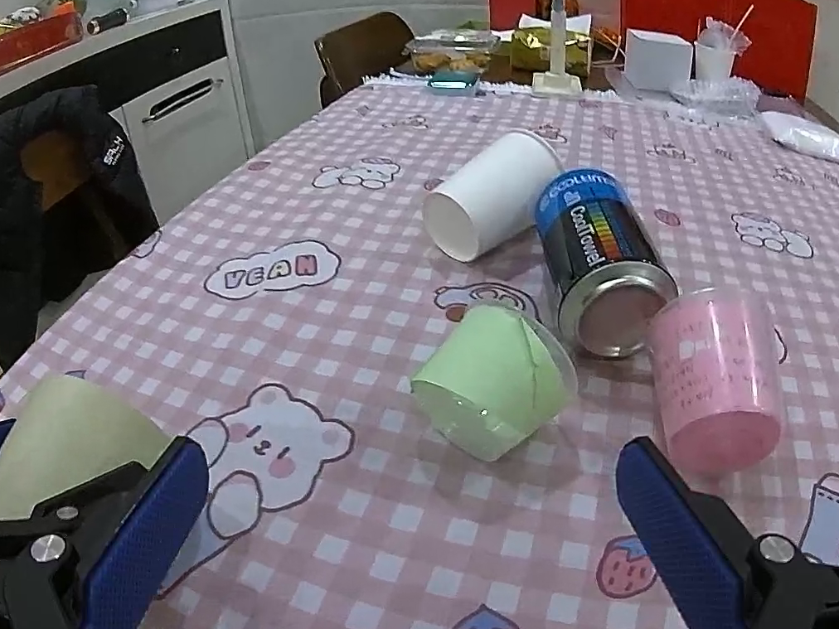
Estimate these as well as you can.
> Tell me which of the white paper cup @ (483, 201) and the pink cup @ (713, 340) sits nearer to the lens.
The pink cup
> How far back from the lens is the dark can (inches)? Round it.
~9 inches
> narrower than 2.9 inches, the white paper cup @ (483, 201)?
Yes
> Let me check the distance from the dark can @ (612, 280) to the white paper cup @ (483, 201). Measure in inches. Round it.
~4 inches
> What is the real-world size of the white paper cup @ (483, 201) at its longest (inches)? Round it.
~4 inches
